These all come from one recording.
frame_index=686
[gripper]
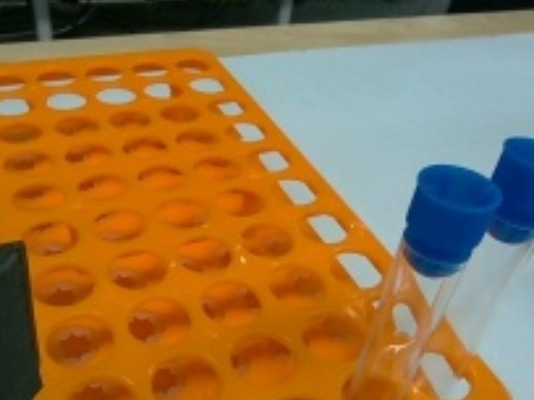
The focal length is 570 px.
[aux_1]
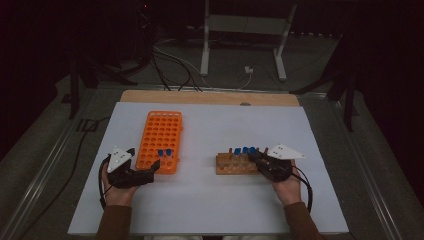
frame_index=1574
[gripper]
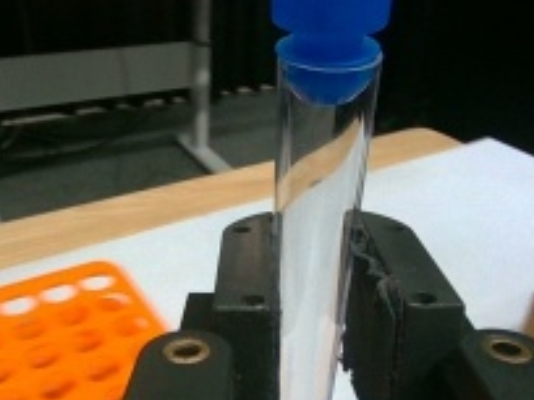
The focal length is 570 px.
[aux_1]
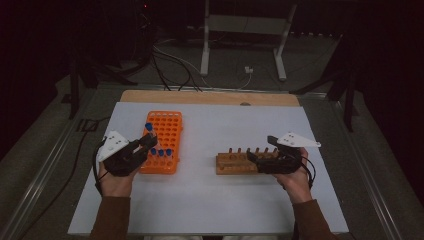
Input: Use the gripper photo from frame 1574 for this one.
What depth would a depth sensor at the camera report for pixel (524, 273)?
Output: 0.456 m
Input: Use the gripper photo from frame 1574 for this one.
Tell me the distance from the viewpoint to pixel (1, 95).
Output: 1.642 m
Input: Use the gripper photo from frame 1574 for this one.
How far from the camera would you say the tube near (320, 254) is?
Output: 0.081 m
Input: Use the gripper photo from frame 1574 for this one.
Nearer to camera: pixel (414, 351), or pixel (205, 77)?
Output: pixel (414, 351)
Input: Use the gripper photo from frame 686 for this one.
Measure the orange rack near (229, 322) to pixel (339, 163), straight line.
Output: 0.180 m
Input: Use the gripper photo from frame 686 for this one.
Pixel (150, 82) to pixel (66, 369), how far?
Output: 0.169 m
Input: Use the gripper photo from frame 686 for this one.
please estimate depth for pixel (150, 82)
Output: 0.280 m
